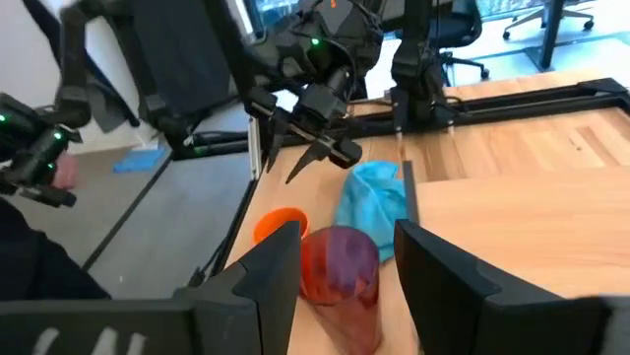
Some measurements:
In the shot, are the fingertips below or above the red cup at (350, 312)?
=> Above
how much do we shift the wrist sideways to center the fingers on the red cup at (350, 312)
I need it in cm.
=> 1.7 centimetres to the right
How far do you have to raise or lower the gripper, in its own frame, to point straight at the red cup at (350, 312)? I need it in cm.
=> 15.5 centimetres down
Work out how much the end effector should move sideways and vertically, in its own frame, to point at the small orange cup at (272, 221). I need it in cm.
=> 8.0 centimetres to the left, 16.3 centimetres down
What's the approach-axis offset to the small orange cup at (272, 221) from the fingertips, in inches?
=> 12.3 inches
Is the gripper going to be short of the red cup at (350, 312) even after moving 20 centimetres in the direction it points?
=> Nope
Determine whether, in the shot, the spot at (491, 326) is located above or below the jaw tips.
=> Below
